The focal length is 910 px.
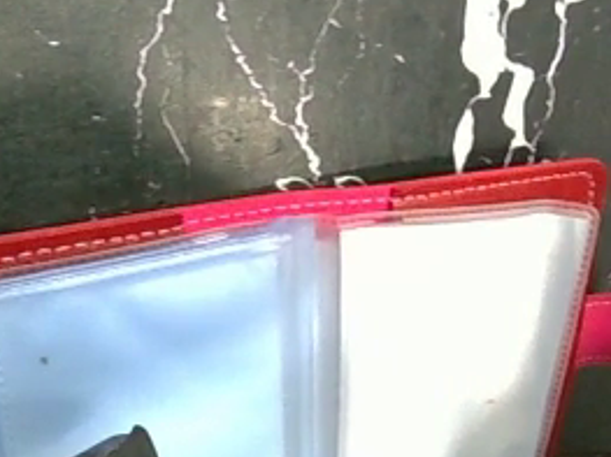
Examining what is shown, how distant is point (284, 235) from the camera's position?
176 mm

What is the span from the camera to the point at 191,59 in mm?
166

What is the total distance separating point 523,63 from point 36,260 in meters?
0.110

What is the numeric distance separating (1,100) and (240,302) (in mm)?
53

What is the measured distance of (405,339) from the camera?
19.5 cm

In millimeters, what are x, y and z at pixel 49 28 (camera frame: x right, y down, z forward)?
(-40, -31, 154)

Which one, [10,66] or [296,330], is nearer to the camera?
[10,66]

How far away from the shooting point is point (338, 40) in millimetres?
178

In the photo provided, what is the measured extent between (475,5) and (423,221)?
45 millimetres

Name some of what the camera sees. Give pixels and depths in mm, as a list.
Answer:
- holder (224,386): 176 mm

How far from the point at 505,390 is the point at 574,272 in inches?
1.30

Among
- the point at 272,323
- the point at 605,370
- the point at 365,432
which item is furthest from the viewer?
the point at 605,370

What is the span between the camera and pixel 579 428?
25.3 cm

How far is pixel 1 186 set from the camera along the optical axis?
0.516 ft

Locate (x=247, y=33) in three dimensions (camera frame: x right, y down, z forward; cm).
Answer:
(-1.0, -3.4, 16.9)

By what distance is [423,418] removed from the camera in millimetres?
205

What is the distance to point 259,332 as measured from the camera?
0.582ft

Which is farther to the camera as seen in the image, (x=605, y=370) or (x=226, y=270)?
(x=605, y=370)
